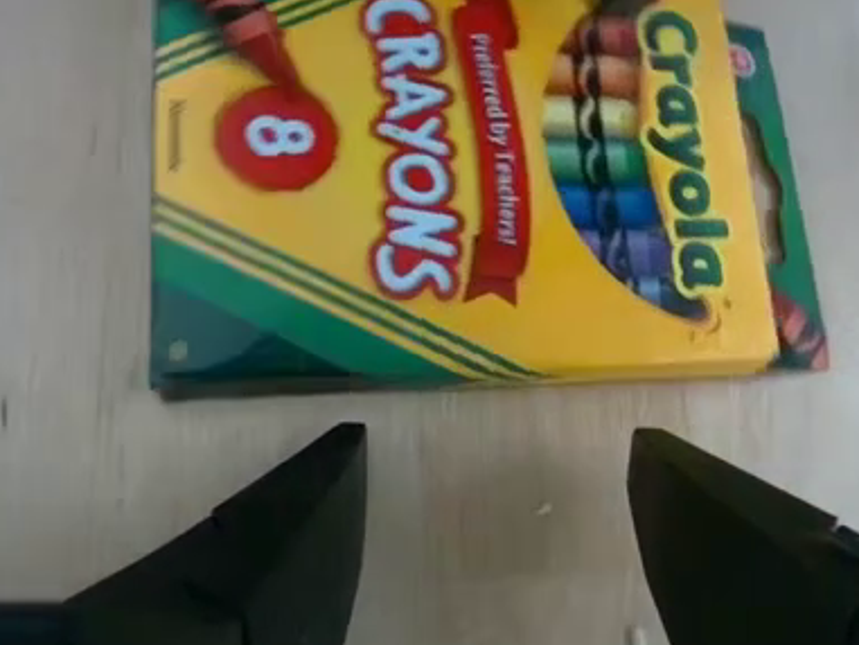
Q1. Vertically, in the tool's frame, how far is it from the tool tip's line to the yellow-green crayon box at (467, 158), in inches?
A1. 1.7 inches up

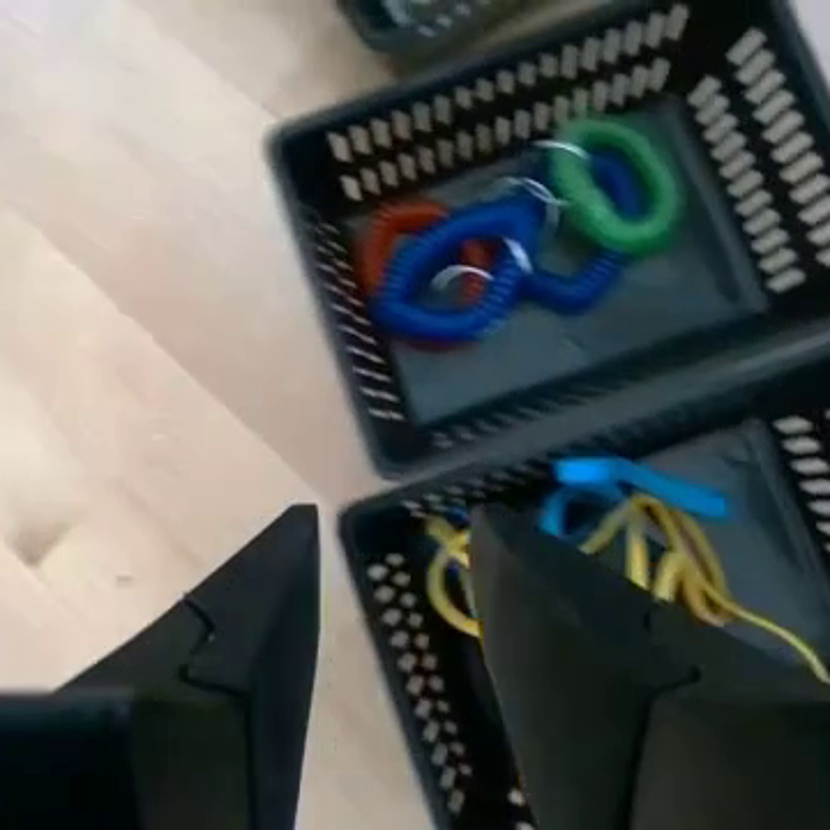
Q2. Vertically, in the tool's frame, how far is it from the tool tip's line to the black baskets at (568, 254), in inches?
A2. 0.6 inches up

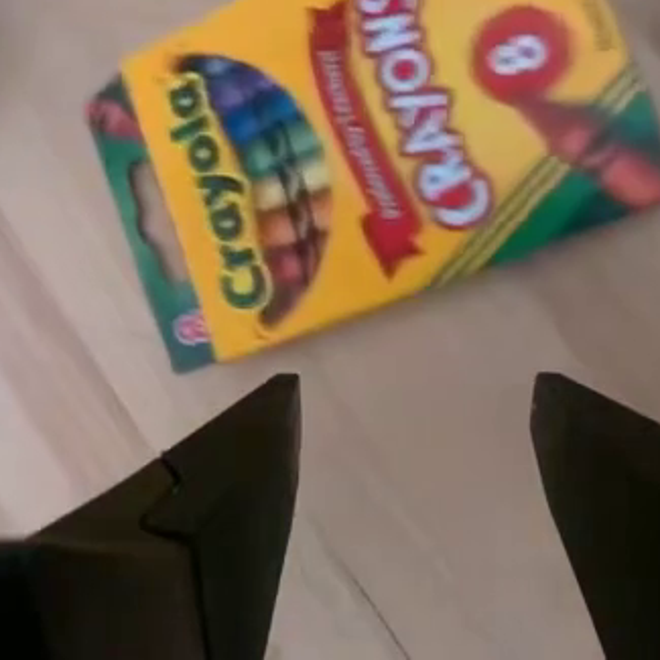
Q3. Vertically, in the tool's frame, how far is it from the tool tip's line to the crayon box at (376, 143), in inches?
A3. 1.5 inches up

